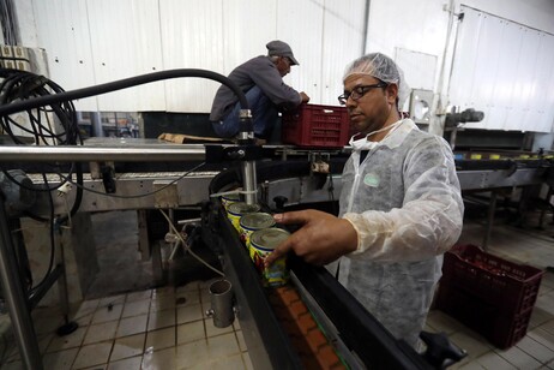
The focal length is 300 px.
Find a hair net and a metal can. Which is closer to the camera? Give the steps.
Hair net: at (380, 72), depth ≈ 90.0 cm
Metal can: at (264, 250), depth ≈ 59.1 cm
Compare the depths: 59.1 < 90.0
Closer to the camera: metal can
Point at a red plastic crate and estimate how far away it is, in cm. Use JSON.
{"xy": [488, 293], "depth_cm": 150.0}
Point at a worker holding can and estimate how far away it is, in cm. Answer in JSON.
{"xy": [385, 204], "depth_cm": 89.5}
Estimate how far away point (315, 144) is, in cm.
150.2
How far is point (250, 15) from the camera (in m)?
1.99
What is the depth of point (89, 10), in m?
1.71
